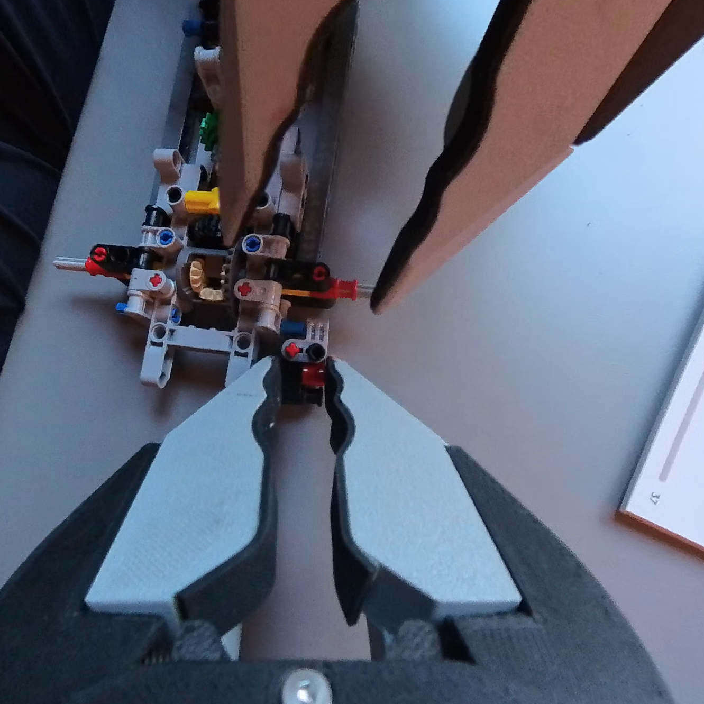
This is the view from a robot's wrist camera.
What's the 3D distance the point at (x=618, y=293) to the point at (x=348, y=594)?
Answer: ~5.8 inches.
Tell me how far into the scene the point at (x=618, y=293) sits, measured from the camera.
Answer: ~6.5 inches.
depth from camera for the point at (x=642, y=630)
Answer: ~5.4 inches.
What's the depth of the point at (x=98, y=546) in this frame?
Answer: ~2.5 inches.
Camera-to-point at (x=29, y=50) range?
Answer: ~6.2 inches.
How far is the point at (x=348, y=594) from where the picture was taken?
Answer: ~2.8 inches.
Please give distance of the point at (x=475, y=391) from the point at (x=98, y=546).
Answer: ~5.1 inches.
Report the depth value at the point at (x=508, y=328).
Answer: ~6.5 inches.
